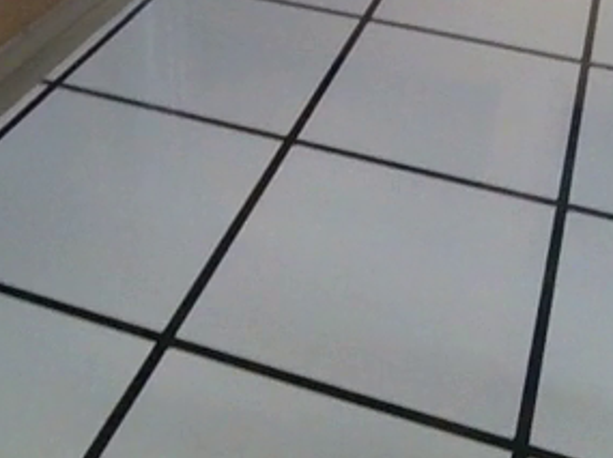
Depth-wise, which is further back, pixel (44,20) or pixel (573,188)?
pixel (44,20)

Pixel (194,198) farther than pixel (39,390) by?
5.9 cm

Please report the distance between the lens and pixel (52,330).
24.6 cm

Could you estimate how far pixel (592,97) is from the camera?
34.2 cm

